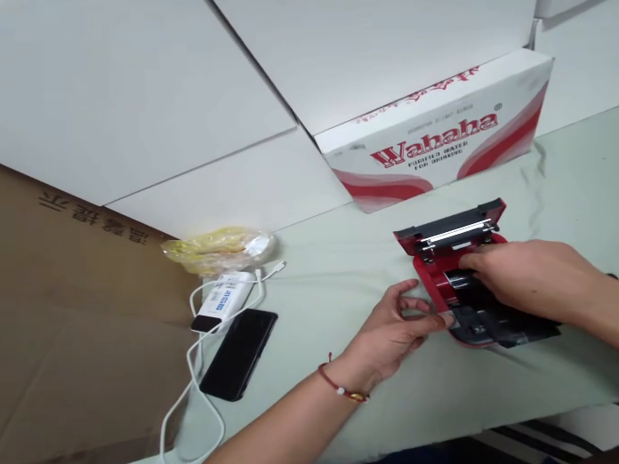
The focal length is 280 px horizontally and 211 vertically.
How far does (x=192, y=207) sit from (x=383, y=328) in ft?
1.46

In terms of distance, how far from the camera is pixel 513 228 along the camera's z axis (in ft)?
1.26

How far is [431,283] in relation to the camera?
12.16 inches

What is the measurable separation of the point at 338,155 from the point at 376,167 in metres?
0.07

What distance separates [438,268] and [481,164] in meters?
0.28

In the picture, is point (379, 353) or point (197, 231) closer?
point (379, 353)

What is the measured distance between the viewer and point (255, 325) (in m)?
0.49

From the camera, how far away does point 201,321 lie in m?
0.53

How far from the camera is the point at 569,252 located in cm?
20.1

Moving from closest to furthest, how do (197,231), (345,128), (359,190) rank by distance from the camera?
1. (345,128)
2. (359,190)
3. (197,231)

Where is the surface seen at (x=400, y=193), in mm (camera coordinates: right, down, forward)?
(168, -94, 504)

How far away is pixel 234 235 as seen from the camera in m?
0.57

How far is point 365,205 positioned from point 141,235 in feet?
1.33

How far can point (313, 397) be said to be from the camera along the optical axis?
0.25 metres

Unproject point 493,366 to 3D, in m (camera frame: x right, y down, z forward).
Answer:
(0.213, 0.208, 0.279)

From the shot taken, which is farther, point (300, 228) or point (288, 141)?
point (300, 228)

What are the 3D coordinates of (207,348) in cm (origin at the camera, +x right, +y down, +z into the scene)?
(-17.1, 26.6, 50.9)

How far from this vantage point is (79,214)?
49.1 centimetres

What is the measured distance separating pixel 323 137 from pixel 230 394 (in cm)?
52.6

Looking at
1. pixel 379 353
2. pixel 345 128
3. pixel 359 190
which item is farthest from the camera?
pixel 359 190

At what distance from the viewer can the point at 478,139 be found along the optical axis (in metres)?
0.41

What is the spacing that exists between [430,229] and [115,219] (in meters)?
0.51
